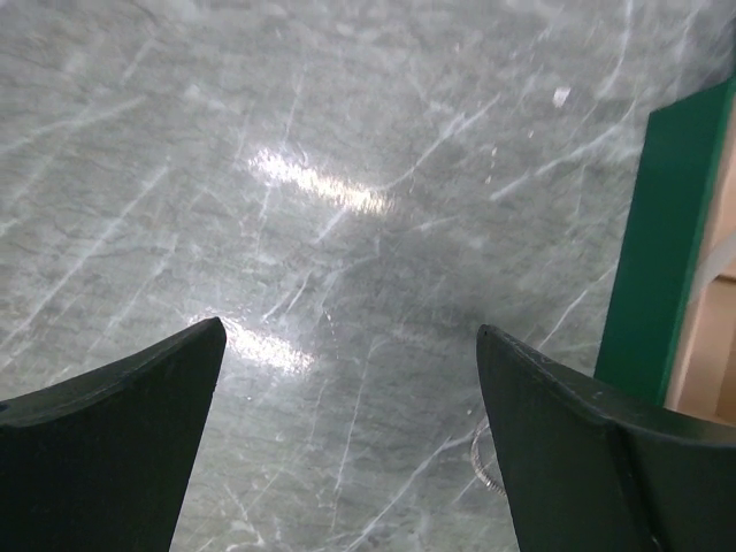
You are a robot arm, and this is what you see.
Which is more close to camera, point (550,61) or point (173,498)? point (173,498)
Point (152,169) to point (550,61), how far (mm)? 232 mm
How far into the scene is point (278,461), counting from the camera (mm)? 272 mm
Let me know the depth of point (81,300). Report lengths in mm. 262 mm
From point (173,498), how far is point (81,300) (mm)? 195 mm
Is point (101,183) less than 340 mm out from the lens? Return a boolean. true
